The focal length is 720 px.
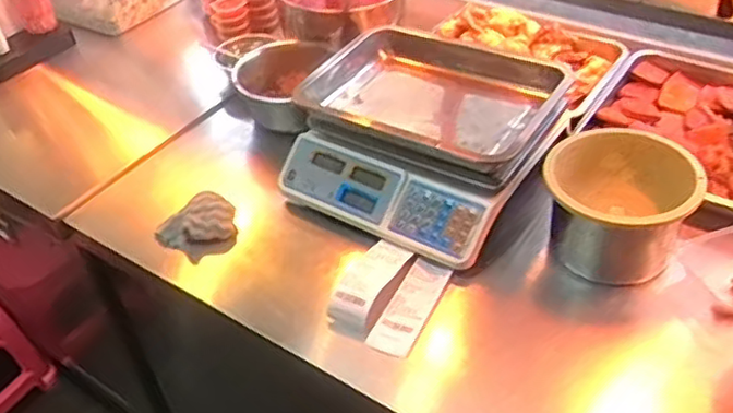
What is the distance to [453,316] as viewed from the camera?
93.8 centimetres

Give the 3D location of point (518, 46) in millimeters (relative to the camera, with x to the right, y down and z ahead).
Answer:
(284, -298, 1354)

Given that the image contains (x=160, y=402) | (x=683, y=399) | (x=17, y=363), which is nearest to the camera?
(x=683, y=399)

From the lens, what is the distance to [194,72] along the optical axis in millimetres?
1976

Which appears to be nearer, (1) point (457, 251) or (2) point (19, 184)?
(1) point (457, 251)

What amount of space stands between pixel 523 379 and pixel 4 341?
1.470m

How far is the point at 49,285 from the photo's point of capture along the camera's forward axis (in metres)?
1.696

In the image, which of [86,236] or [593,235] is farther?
[86,236]

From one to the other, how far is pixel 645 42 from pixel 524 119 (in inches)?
15.86

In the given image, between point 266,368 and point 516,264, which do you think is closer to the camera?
point 516,264

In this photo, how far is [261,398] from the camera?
1318 millimetres

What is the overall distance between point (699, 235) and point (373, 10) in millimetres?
747

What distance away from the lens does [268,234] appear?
110.5 centimetres

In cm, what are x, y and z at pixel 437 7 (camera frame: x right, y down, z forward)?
(15.3, -42.6, 155.3)

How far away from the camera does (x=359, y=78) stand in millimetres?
1288

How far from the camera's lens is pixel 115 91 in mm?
1759

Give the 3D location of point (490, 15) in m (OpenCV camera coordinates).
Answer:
(0.238, -0.366, 1.393)

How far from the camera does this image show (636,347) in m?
0.908

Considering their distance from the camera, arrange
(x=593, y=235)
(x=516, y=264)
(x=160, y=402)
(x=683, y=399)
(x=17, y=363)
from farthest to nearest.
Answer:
(x=17, y=363) > (x=160, y=402) > (x=516, y=264) > (x=593, y=235) > (x=683, y=399)

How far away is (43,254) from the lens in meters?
1.614

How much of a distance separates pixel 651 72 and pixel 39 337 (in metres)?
1.560

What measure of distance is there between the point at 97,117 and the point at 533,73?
155.0 cm

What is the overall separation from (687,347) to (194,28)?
1450 millimetres
